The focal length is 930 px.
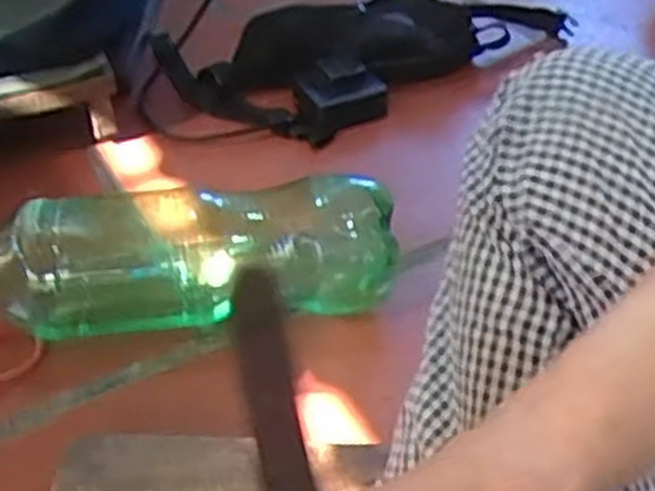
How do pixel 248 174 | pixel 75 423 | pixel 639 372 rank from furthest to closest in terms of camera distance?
1. pixel 248 174
2. pixel 75 423
3. pixel 639 372

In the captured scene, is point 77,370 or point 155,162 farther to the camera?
point 155,162

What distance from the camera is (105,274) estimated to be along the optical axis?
0.660m

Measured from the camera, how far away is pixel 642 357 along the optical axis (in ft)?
0.945

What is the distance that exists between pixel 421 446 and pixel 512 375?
0.065 metres

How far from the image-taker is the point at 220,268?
0.708 m

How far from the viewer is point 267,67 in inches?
36.00

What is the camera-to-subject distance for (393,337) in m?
0.676

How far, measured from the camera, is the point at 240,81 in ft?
3.002

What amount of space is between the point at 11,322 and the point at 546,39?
0.659 m

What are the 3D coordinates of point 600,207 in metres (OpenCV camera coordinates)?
(0.127, -0.018, 0.434)

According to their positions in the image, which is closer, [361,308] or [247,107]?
[361,308]

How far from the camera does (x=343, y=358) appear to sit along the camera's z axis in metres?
0.663

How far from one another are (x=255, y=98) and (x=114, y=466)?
46.7cm

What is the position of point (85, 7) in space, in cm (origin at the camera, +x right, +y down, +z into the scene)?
(-23.2, -22.8, 88.7)

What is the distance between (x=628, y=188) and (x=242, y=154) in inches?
18.98

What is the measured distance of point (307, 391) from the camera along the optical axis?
25.16 inches

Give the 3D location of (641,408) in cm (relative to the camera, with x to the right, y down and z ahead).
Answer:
(9.5, 4.9, 28.1)

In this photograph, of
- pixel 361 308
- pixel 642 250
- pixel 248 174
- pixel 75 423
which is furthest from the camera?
pixel 248 174

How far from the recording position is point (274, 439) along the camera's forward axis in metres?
0.253

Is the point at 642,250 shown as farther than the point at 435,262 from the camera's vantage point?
No

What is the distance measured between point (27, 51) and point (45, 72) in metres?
0.023

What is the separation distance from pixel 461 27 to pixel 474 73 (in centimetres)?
5.6
